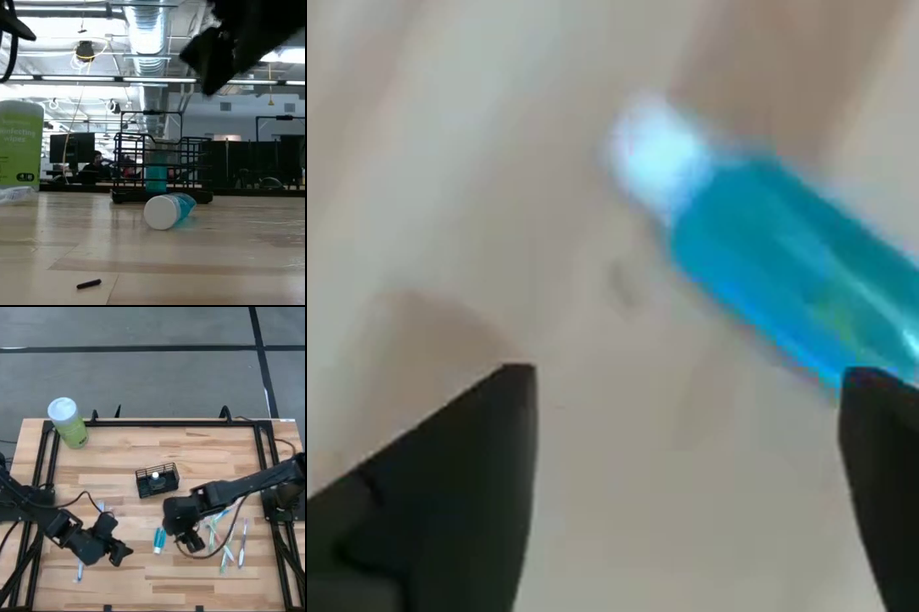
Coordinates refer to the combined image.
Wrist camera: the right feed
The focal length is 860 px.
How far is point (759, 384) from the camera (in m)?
0.216
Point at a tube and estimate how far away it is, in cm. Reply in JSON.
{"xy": [796, 270], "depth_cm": 20.2}
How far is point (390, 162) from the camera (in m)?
0.236
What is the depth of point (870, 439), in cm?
9.5
